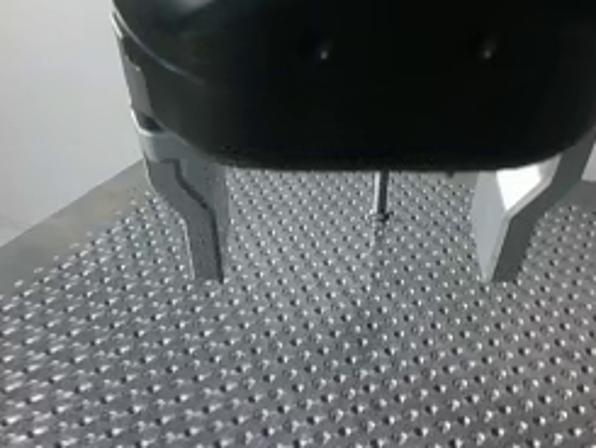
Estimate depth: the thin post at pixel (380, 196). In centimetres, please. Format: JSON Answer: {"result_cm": 63.6}
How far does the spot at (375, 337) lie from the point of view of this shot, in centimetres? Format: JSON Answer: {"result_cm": 50.6}
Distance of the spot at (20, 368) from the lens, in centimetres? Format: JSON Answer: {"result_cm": 47.2}
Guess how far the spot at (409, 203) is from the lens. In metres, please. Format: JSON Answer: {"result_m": 0.671}
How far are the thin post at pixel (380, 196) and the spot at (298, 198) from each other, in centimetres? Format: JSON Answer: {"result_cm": 8.1}
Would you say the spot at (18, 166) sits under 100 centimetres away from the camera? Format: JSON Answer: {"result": false}
